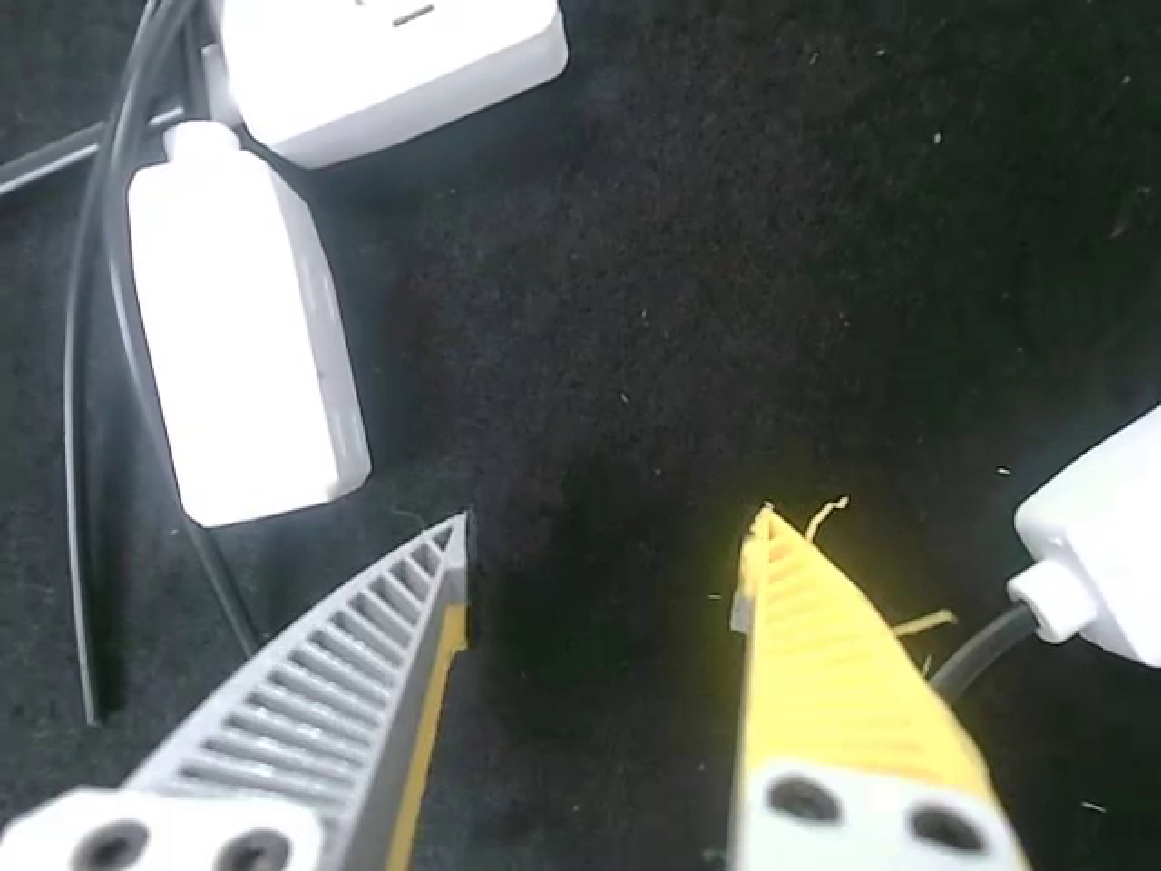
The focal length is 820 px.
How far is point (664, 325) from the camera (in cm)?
14.1
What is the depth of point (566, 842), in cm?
14.0
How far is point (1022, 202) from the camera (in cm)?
14.1
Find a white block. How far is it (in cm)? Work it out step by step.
Location: (390, 75)
Endpoints: (229, 84), (541, 84)
Apparent span = 541 - 229 = 312 px
Physical span ~ 4.6 cm
Depth = focal length * physical span / apparent span = 820 * 4.6 / 312 = 12.1 cm
